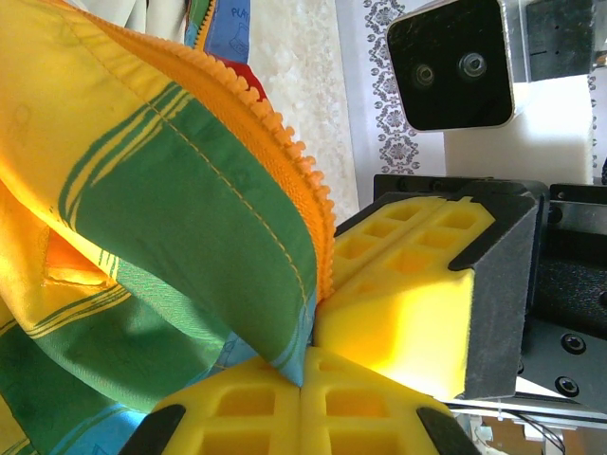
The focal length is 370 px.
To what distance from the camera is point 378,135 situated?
2.278 ft

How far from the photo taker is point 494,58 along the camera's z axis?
115 millimetres

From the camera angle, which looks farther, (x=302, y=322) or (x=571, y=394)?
(x=571, y=394)

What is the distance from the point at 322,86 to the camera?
53.4 cm

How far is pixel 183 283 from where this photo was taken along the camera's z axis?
0.073m

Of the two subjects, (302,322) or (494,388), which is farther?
(494,388)

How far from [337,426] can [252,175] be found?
4.6cm

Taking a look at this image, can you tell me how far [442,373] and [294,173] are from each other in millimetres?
62

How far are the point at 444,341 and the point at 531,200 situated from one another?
5.0 cm

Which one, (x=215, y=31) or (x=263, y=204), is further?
(x=215, y=31)

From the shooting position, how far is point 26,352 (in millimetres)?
142

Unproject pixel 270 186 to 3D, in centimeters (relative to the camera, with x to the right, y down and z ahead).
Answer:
(-0.5, -0.9, 7.3)

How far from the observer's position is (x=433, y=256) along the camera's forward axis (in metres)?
0.097

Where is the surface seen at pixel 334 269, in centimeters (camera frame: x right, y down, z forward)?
(1.0, 1.1, 10.6)

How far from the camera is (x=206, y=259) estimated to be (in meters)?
0.071

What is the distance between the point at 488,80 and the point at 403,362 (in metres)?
0.093

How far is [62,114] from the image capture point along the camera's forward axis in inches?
2.74
